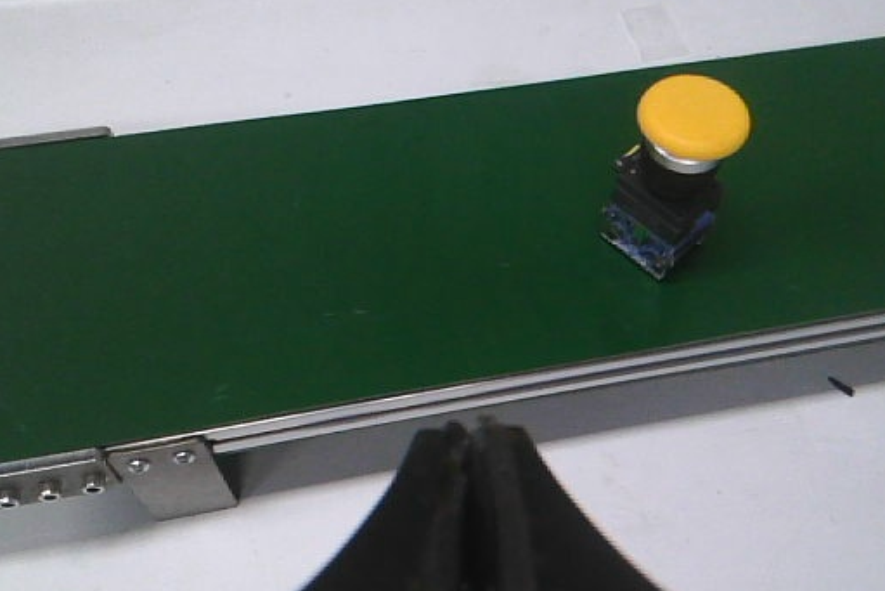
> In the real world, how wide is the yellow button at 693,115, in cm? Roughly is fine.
About 4 centimeters across.
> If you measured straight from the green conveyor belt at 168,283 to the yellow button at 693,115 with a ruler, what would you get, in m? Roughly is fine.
About 0.21 meters apart.
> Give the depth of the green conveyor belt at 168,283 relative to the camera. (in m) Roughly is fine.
Looks like 0.34 meters.
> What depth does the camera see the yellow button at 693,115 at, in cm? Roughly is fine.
I'd estimate 29 centimeters.
